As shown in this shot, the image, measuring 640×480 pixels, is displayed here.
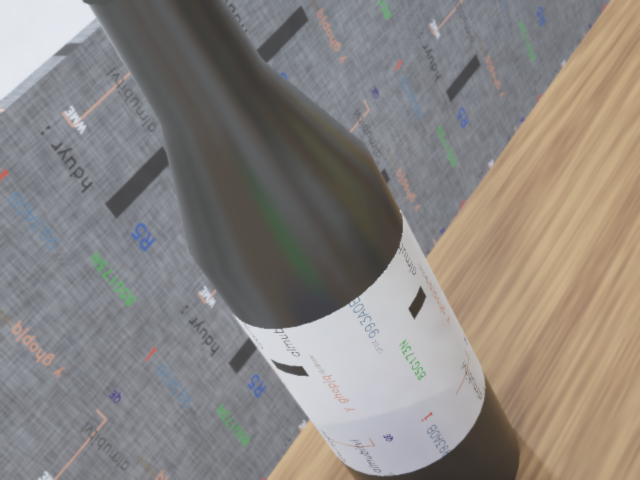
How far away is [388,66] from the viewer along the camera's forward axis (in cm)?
78.6

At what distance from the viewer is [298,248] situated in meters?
0.230

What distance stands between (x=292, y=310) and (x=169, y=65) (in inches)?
2.93

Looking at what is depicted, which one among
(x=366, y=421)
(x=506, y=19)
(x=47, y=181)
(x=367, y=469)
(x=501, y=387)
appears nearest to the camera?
(x=366, y=421)

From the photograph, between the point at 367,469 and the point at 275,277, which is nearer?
the point at 275,277

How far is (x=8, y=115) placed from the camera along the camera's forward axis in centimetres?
54.1

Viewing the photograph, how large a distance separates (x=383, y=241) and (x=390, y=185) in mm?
568

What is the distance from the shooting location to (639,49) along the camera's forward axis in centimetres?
47.3

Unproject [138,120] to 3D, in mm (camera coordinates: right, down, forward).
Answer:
(-126, -83, 608)

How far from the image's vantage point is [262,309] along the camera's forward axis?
245 mm

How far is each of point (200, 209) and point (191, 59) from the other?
0.042 metres

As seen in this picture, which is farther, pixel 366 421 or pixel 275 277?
pixel 366 421

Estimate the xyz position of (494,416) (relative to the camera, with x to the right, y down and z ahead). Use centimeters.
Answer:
(6.0, 6.1, 30.3)

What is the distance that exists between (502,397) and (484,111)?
597 millimetres

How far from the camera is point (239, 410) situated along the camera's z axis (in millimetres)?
711

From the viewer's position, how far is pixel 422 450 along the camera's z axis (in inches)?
11.10

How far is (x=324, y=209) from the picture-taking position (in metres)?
0.230

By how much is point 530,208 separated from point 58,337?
0.331 metres

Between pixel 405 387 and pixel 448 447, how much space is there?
0.034 metres

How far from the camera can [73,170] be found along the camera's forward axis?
0.577 m

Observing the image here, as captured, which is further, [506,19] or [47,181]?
[506,19]

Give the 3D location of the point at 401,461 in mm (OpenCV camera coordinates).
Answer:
(26, 72, 284)

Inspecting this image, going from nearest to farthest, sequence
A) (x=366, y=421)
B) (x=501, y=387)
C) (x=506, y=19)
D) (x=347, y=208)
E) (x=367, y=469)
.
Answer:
(x=347, y=208) → (x=366, y=421) → (x=367, y=469) → (x=501, y=387) → (x=506, y=19)
